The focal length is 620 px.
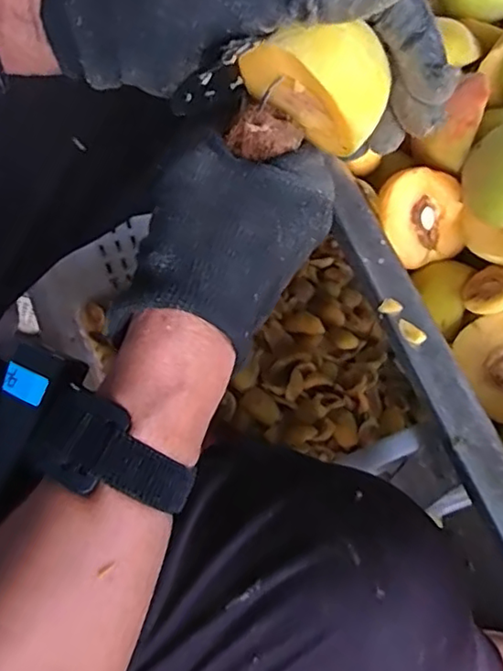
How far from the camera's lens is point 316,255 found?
82.3cm

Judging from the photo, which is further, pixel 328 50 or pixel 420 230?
pixel 420 230

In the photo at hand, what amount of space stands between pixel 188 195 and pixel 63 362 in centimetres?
9.8

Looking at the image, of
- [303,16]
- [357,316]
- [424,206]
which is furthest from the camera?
[357,316]

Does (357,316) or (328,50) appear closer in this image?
(328,50)

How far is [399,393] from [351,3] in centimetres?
55.9

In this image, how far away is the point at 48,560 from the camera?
22.5cm

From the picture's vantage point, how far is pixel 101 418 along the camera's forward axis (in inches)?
9.60

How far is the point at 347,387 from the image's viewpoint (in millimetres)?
709

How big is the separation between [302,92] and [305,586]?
21.3 centimetres

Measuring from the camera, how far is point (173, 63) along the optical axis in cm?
25.6

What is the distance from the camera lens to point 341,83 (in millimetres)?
248

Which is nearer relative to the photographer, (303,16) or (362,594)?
(303,16)

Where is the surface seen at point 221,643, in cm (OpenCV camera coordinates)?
(-1.4, 13.2, 27.7)

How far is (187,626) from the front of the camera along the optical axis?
0.927ft

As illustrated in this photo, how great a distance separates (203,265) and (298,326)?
0.468m

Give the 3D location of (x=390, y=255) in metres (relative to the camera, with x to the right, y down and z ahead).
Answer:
(0.075, -0.044, 0.339)

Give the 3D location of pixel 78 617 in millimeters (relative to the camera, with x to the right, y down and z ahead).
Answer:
(-62, 100, 224)

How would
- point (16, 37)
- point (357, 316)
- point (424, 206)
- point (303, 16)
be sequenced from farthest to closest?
point (357, 316), point (424, 206), point (16, 37), point (303, 16)

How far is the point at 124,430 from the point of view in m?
0.242

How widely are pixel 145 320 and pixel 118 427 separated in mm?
45

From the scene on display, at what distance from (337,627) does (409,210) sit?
21.8 centimetres

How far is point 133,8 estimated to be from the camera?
23.5cm
